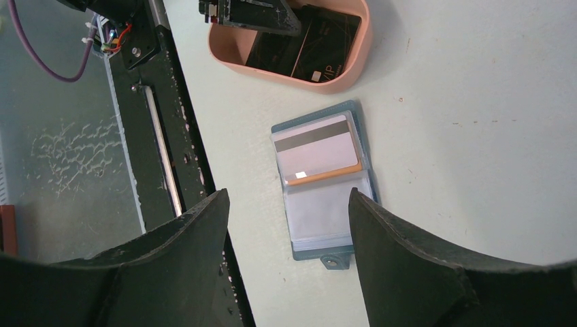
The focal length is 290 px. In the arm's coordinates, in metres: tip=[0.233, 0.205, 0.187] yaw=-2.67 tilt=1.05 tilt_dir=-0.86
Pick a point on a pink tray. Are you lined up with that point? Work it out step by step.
Pink tray: at (231, 40)
Where the gripper would land if lowered straight down: (354, 196)
Error right in the picture ≈ -0.151 m
Error up in the picture ≈ 0.203 m
Picture right, in the arm's axes = (cos(yaw), sin(yaw)) = (cos(-2.67), sin(-2.67)) = (-0.891, -0.454)
Picture up, in the arm's axes = (-sin(yaw), cos(yaw)) = (0.454, -0.891)
Move = error right × picture right + error up × picture up = -0.151 × (-0.891, -0.454) + 0.203 × (0.454, -0.891) = (0.227, -0.112) m
Target = tip + move = (0.233, 0.205) + (0.227, -0.112) = (0.460, 0.093) m
Length of the move = √(0.227² + (-0.112)²) = 0.253 m
Lined up (within 0.02 m)? 0.253 ≥ 0.02, so no
